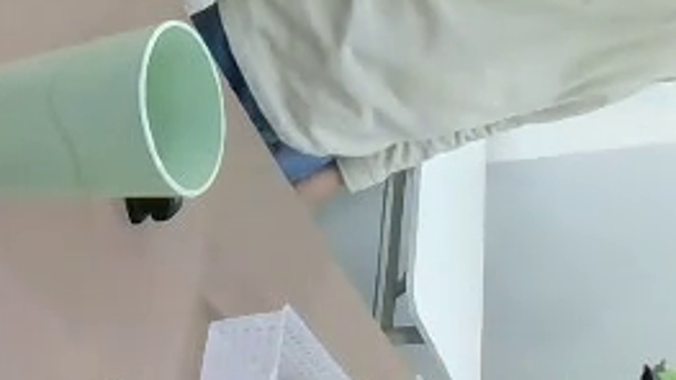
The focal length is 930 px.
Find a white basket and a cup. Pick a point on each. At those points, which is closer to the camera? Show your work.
White basket: pixel (263, 358), depth ≈ 76.8 cm
Cup: pixel (119, 114), depth ≈ 42.0 cm
Depths: 42.0 < 76.8
Answer: cup
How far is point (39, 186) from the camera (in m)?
0.466
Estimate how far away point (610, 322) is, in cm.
318.7
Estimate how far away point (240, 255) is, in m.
0.889
